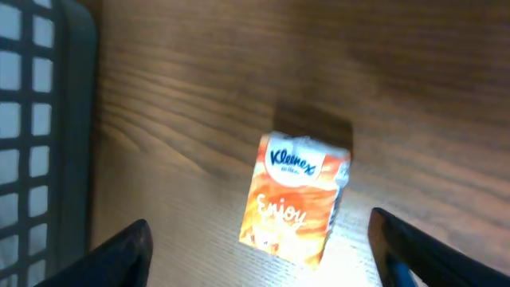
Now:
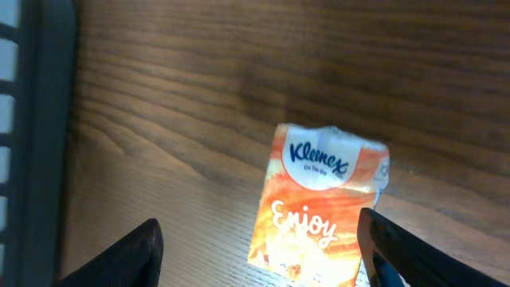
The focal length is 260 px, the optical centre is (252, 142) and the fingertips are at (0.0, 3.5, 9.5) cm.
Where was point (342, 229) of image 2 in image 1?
[310, 217]
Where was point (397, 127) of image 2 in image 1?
[359, 136]
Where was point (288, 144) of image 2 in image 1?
[269, 151]
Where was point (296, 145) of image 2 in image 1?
[275, 152]
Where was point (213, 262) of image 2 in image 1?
[214, 241]
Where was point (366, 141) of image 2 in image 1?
[330, 149]
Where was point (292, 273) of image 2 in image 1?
[272, 249]
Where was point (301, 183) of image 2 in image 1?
[279, 181]
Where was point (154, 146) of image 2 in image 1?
[165, 145]
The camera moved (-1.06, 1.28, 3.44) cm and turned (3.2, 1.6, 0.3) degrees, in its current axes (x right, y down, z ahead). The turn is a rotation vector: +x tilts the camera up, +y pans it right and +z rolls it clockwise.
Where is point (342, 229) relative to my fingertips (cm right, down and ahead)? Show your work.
Match in image 1: (310, 217)
Lens distortion: small
With the camera's turn undone = (310, 217) rotated by (-3.2, -1.6, -0.3) degrees = (304, 232)
Shift in x = 304 − 342 = -38 px
Pixels from centre = 304 − 252 = 52 px
Depth = (focal length × move right − pixels from centre × move ahead) / shift = (260 × (-1.06) − 52 × 3.44) / (-38) = (-275.6 − 178.88) / (-38) = -454.48 / (-38) = 12.0 cm
Right of the camera = (x − centre x) × depth / focal length = (342 − 252) × 12.0 / 260 = 4.2 cm
Down from the camera = (y − centre y) × depth / focal length = (229 − 142) × 12.0 / 260 = 4.0 cm
Offset = (right, down, depth) − fingertips = (4.2, 4.0, 12.0) − (0.0, 3.5, 9.5) = (4.2, 0.5, 2.5) cm
Between the fingers? no
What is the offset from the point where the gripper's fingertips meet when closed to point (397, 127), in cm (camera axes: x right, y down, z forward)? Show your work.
Match in image 1: (359, 136)
Lens distortion: small
With the camera's turn undone = (359, 136) rotated by (-3.2, -1.6, -0.3) degrees = (351, 150)
Shift in x = 351 − 397 = -46 px
Pixels from centre = 351 − 252 = 99 px
Depth = (focal length × move right − pixels from centre × move ahead) / shift = (260 × (-1.06) − 99 × 3.44) / (-46) = (-275.6 − 340.56) / (-46) = -616.16 / (-46) = 13.4 cm
Right of the camera = (x − centre x) × depth / focal length = (397 − 252) × 13.4 / 260 = 7.5 cm
Down from the camera = (y − centre y) × depth / focal length = (127 − 142) × 13.4 / 260 = -0.8 cm
Offset = (right, down, depth) − fingertips = (7.5, -0.8, 13.4) − (0.0, 3.5, 9.5) = (7.5, -4.3, 3.9) cm
Between the fingers? no
